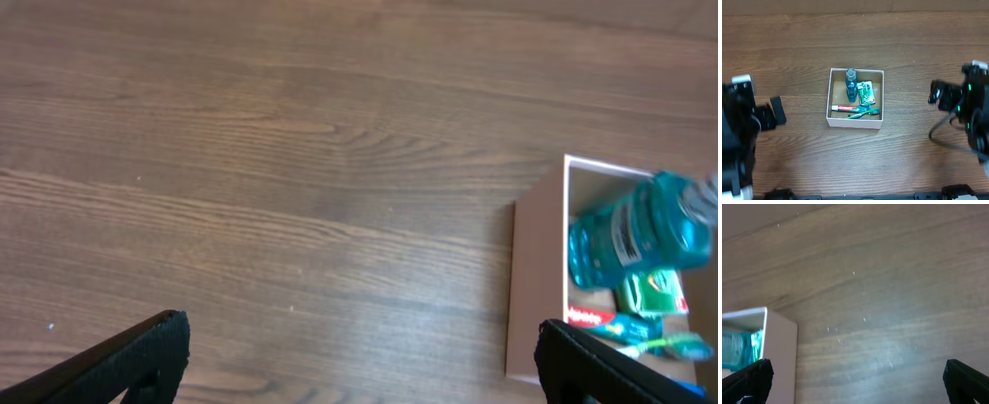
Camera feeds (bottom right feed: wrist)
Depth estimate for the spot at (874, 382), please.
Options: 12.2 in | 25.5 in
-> 12.2 in
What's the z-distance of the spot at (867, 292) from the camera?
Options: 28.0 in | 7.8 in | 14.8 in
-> 14.8 in
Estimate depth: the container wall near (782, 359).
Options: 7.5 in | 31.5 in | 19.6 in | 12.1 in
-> 12.1 in
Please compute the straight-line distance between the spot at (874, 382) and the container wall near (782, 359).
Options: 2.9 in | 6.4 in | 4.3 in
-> 6.4 in
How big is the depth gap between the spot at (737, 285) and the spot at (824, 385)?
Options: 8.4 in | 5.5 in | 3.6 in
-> 5.5 in
